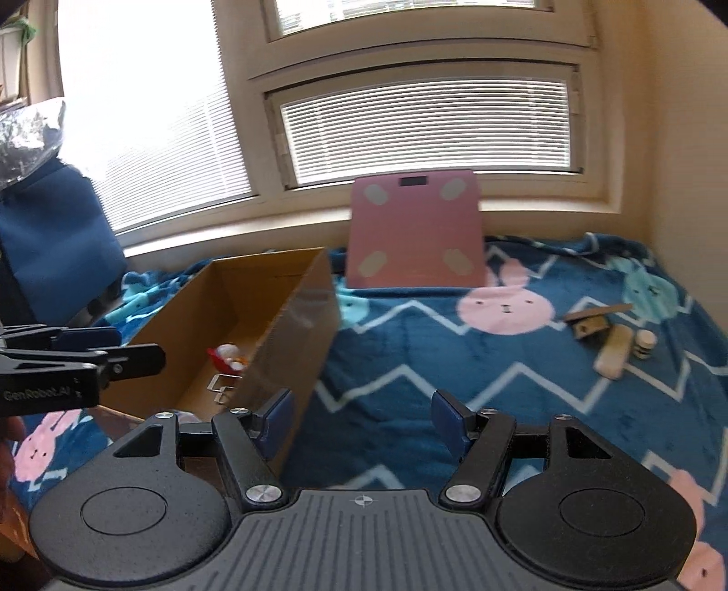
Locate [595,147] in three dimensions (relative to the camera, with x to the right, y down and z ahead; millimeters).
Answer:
(507, -364, 545)

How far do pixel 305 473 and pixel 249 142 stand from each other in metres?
0.730

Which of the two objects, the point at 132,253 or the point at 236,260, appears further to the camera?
the point at 132,253

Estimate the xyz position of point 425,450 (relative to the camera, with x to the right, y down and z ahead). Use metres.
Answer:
(0.065, 0.142, 0.330)

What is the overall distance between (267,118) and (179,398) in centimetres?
62.4

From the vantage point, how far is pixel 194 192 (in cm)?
84.4

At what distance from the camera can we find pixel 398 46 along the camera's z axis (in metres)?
0.529

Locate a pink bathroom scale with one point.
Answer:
[414,232]

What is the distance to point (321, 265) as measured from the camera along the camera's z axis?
1.530 feet

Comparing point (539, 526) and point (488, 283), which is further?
point (488, 283)

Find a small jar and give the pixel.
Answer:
(644, 343)

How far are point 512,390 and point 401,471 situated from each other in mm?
165

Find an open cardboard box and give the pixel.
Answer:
[291,328]

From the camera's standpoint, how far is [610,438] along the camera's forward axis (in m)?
0.279

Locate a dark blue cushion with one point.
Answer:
(54, 237)

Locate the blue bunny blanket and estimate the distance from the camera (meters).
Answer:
(455, 363), 0.428 meters

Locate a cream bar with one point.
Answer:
[614,355]

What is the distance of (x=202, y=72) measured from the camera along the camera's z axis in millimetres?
630

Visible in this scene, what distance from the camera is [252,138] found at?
70.6cm

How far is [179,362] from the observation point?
45.6 centimetres

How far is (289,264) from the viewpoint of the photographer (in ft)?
1.656

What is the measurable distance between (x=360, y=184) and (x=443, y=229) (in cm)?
20.5

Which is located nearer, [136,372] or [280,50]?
[136,372]
